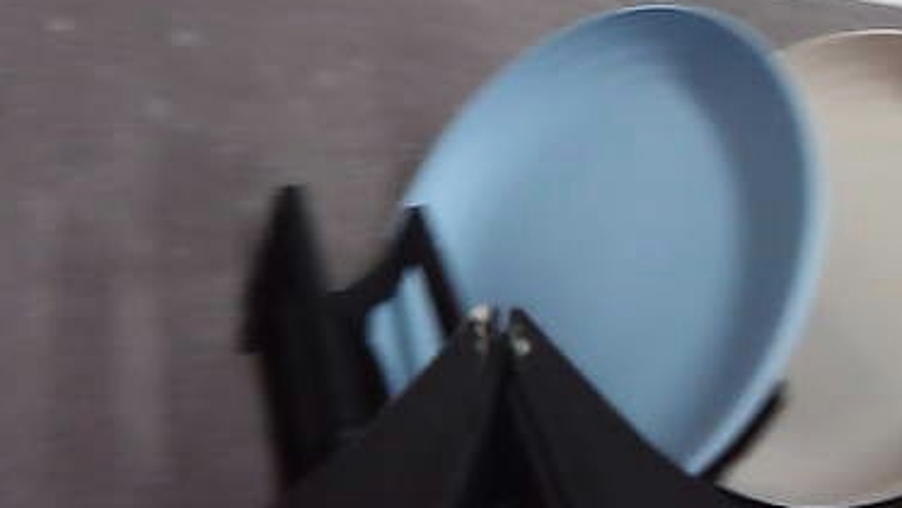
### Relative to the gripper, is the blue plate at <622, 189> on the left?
no

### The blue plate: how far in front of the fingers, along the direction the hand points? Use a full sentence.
The fingertips would draw level with the blue plate after a forward move of 11.0 inches.

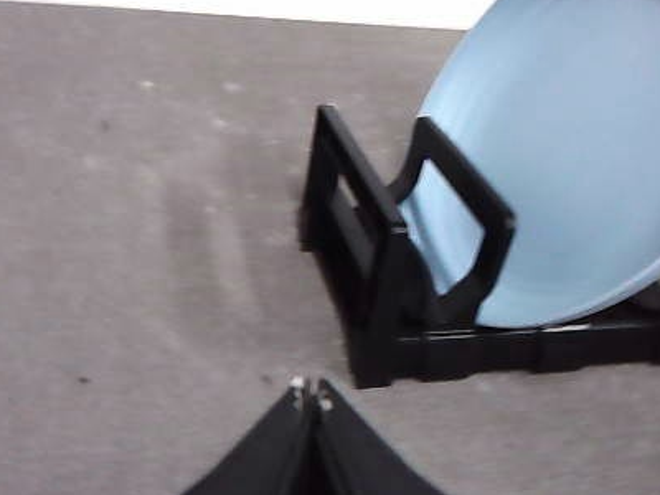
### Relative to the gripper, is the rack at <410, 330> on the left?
no

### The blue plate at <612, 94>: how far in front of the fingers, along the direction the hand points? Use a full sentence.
The fingertips would draw level with the blue plate after a forward move of 9.3 inches.

